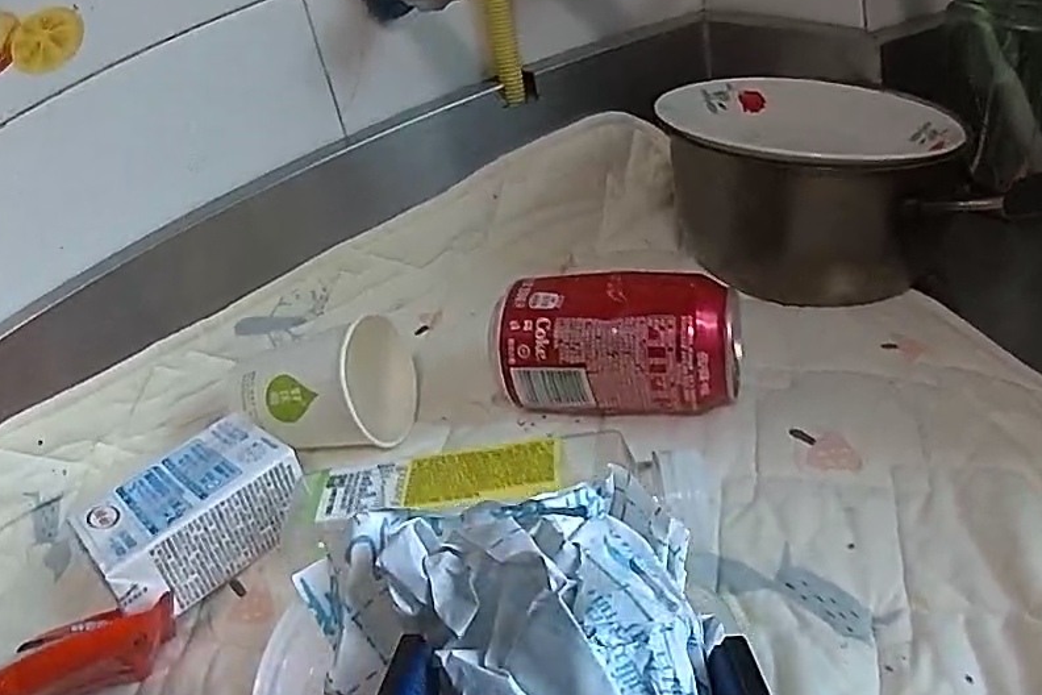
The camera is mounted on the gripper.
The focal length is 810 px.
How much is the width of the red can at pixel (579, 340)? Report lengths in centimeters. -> ~6.6 centimeters
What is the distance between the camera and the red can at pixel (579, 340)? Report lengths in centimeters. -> ~36.2 centimeters
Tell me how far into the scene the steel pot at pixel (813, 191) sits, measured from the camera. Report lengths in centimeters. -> ~39.2 centimeters
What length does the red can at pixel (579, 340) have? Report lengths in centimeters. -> ~11.2 centimeters
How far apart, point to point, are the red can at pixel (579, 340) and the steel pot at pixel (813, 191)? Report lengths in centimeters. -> ~15.2 centimeters
